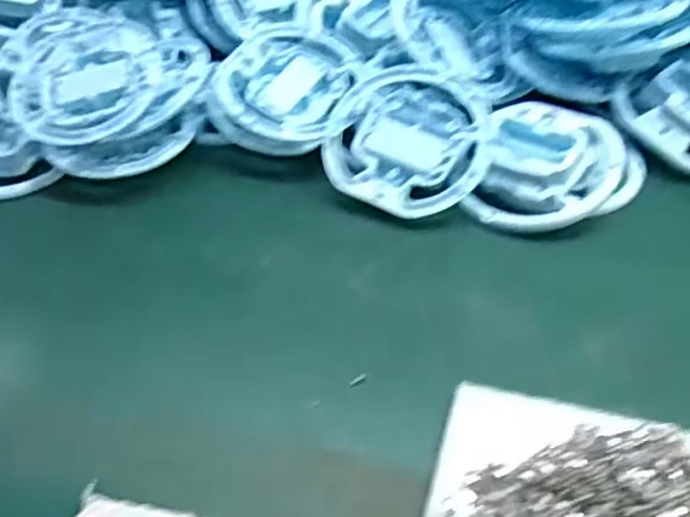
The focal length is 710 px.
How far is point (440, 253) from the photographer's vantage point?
17.06 inches

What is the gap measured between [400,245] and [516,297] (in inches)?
2.99

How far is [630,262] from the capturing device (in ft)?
1.40

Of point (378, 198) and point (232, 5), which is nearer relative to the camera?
point (378, 198)

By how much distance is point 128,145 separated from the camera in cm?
50.0

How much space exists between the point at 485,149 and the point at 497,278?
90mm

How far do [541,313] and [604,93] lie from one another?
0.19 metres

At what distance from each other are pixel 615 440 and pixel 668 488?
30 mm

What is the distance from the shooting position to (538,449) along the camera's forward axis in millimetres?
319

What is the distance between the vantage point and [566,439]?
32.2 centimetres

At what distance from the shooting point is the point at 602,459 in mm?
315

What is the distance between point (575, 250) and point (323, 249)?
0.15 m

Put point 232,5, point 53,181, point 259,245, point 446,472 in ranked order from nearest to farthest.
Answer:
point 446,472, point 259,245, point 53,181, point 232,5

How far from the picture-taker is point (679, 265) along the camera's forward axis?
431 millimetres

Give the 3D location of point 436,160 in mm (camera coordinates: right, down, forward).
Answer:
(59, -63, 462)

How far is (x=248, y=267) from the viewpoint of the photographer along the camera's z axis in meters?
0.42

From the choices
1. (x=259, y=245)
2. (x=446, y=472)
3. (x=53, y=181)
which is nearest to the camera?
(x=446, y=472)

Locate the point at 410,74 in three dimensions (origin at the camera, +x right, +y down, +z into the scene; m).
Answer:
(0.044, -0.124, 0.483)

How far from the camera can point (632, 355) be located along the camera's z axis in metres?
0.39

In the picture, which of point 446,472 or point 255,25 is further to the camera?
point 255,25

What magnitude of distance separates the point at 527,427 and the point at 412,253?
139mm

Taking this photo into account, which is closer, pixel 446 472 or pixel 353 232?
pixel 446 472

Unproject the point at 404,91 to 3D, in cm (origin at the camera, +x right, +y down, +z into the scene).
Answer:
(4.0, -11.3, 48.3)
